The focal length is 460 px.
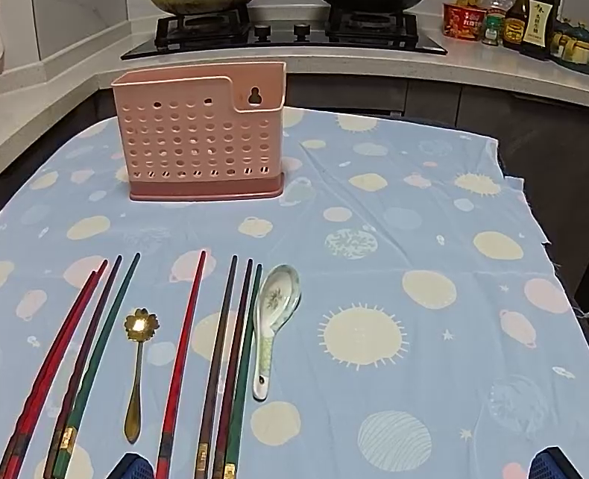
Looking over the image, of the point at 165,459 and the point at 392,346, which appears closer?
the point at 165,459

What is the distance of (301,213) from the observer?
499 millimetres

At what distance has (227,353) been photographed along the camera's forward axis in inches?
13.37

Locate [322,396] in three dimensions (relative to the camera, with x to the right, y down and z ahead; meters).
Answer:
(0.018, 0.107, 0.305)

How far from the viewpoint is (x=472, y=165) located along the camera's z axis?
0.620m

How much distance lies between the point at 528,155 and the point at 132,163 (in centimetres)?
91.2

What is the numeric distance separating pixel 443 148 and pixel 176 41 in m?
0.775

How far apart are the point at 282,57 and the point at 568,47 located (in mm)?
836

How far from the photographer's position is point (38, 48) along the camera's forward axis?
88.8cm

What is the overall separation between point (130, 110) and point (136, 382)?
0.991 ft

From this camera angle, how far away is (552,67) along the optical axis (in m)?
1.062

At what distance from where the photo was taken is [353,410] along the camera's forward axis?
0.965 ft

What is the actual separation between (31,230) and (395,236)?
423 millimetres

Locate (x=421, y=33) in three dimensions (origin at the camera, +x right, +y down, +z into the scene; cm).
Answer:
(34.6, -61.6, 122.0)

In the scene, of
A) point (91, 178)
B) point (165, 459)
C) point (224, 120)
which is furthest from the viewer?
point (91, 178)

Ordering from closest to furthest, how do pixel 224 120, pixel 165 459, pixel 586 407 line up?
pixel 165 459, pixel 586 407, pixel 224 120

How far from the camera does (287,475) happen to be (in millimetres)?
254

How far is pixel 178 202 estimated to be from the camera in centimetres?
53.2

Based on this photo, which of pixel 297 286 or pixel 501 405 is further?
pixel 297 286

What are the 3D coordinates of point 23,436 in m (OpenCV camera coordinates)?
(-0.203, 0.131, 0.273)

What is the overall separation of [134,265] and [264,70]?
10.14 inches

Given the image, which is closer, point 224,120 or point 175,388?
point 175,388

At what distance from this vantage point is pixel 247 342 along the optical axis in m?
0.347
